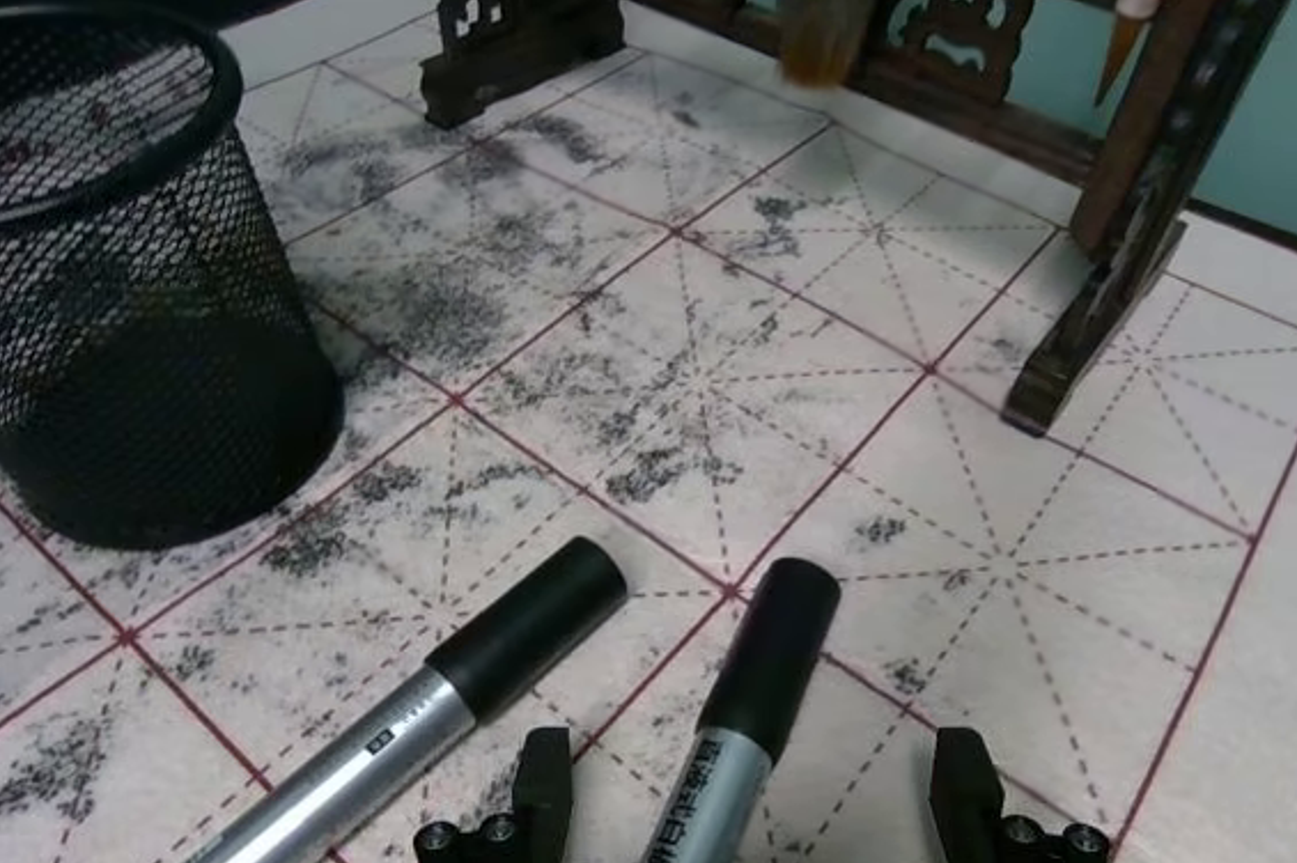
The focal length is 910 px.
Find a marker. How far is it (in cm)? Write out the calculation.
Position in the image: (474, 675)
Endpoints: (297, 771), (347, 831)
Apparent size = sqrt((347 - 297)^2 + (831 - 771)^2) = 78 px
Real size: about 1.5 cm
Depth = focal length * real size / apparent size = 910 * 1.5 / 78 = 17.5 cm
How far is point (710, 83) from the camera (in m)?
0.380
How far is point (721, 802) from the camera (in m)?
0.177
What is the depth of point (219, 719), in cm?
19.7
